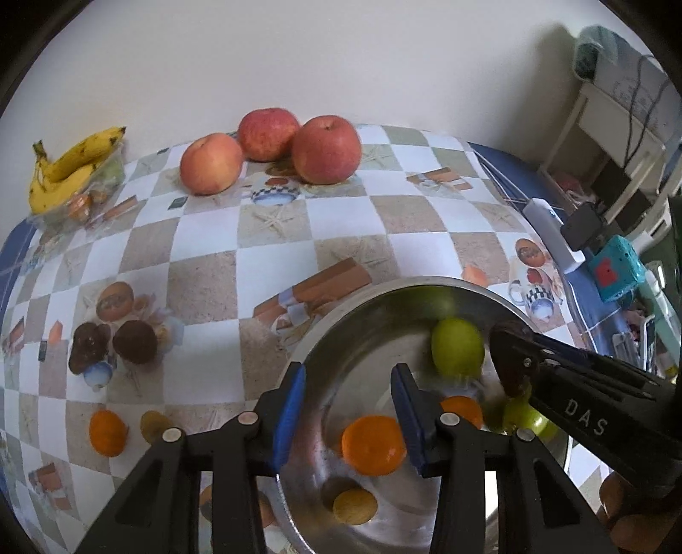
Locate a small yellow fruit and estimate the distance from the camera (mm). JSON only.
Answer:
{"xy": [355, 506], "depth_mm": 117}

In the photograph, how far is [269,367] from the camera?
6.84 inches

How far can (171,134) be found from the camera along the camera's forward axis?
28.1 centimetres

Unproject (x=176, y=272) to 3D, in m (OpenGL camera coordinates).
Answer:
(-0.147, 0.024, -0.194)

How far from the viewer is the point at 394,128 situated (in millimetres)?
345

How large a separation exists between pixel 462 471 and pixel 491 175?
1.429 feet

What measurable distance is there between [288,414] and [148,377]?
0.497ft

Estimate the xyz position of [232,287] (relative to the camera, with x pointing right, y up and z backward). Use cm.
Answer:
(-8.9, 1.0, -19.5)

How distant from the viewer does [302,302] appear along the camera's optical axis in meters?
0.20

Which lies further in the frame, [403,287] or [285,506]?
[403,287]

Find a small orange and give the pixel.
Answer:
(107, 433)

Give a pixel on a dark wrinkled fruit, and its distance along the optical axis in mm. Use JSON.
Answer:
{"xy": [509, 362], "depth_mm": 140}

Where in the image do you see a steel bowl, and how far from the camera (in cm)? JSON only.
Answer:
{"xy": [362, 316], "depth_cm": 17.2}

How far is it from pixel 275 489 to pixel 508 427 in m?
0.16

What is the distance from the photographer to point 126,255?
7.69 inches

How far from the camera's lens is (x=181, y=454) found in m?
0.06

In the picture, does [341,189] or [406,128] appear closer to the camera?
[341,189]

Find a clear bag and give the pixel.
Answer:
(85, 200)

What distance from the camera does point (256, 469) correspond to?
61 millimetres

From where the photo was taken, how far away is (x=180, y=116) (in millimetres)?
262

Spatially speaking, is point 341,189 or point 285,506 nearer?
point 285,506

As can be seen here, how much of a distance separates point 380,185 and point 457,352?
204mm
